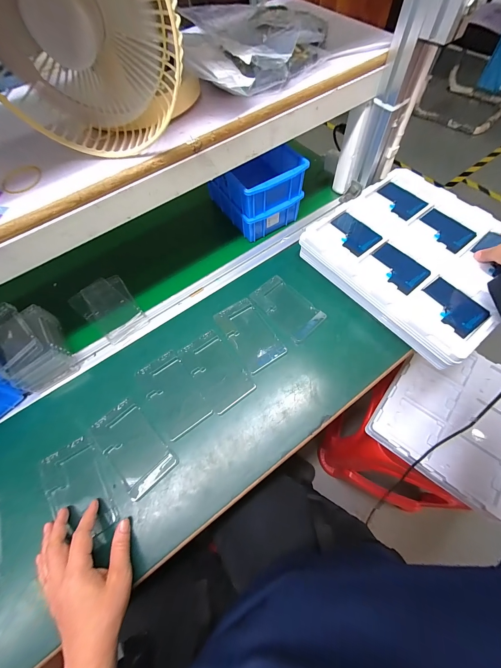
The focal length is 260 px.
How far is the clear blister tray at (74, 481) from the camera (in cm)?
35.2
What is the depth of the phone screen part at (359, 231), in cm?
47.6
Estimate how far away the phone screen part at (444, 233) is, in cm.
47.3
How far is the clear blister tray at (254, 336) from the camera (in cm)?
45.1
